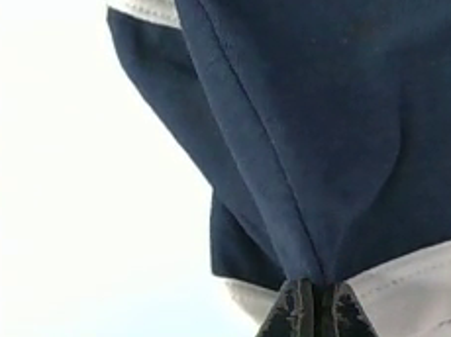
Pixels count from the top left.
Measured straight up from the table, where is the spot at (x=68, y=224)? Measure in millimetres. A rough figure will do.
0 millimetres
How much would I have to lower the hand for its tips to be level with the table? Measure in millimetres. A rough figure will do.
42 millimetres
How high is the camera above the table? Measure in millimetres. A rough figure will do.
185 millimetres
